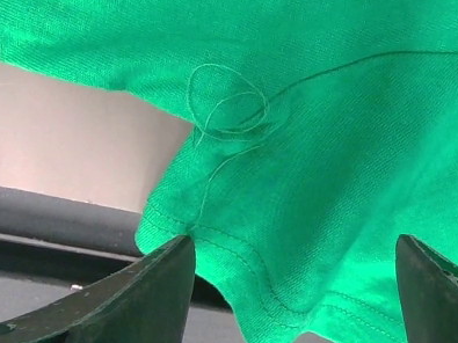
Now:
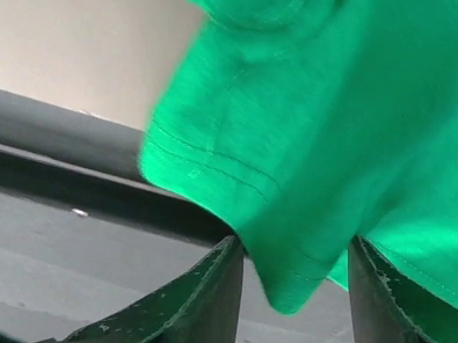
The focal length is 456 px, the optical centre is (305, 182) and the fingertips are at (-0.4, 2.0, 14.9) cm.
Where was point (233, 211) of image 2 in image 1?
[216, 272]
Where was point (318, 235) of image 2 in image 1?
[292, 288]
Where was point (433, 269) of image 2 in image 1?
[392, 311]
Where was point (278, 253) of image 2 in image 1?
[258, 304]
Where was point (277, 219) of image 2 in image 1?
[255, 276]
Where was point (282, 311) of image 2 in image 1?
out of view
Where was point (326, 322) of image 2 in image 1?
out of view
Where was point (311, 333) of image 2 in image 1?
out of view
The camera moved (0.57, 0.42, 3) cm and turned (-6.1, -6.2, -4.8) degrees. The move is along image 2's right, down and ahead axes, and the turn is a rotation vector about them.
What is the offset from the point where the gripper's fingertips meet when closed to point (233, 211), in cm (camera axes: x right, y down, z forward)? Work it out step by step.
In image 1: (216, 272)
Lens distortion: small
Without the rotation = (216, 272) rotated by (6.1, 6.2, 4.8) degrees = (262, 216)
Parallax in x = 262 − 233 = 29 px
Pixels from centre = 262 − 305 = -43 px
Depth = (focal length × move right − pixels from centre × move ahead) / parallax = (456 × 0.57 − (-43) × 3) / 29 = (259.92 − (-129)) / 29 = 388.92 / 29 = 13.4 cm
Right of the camera = (x − centre x) × depth / focal length = (233 − 305) × 13.4 / 456 = -2.1 cm
Down from the camera = (y − centre y) × depth / focal length = (211 − 182) × 13.4 / 456 = 0.9 cm
From the fingertips = (right, down, depth) − fingertips = (-2.1, 0.9, 13.4) − (-0.4, 2.0, 14.9) = (-1.7, -1.1, -1.5) cm
Would closing now pinch that exact spot? no
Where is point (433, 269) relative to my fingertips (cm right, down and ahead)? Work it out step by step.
In image 1: (392, 311)
Lens distortion: small
Without the rotation = (392, 311) rotated by (6.1, 6.2, 4.8) degrees = (432, 271)
Parallax in y = 271 − 269 = 2 px, too small to triangulate
Depth by eye ≈ 15.6 cm
Right of the camera = (x − centre x) × depth / focal length = (433 − 305) × 15.6 / 456 = 4.4 cm
Down from the camera = (y − centre y) × depth / focal length = (269 − 182) × 15.6 / 456 = 3.0 cm
From the fingertips = (right, down, depth) − fingertips = (4.4, 3.0, 15.6) − (-0.4, 2.0, 14.9) = (4.8, 1.0, 0.7) cm
Would closing now pinch that exact spot? maybe
